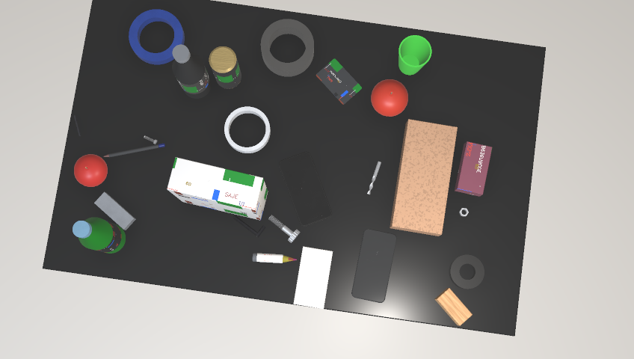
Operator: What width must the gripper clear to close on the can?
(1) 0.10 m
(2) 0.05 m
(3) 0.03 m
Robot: 2
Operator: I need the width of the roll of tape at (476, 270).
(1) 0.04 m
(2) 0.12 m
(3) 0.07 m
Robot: 3
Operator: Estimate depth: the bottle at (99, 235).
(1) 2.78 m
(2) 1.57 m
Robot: 2
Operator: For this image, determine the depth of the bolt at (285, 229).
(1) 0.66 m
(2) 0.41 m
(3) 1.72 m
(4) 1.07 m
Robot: 3
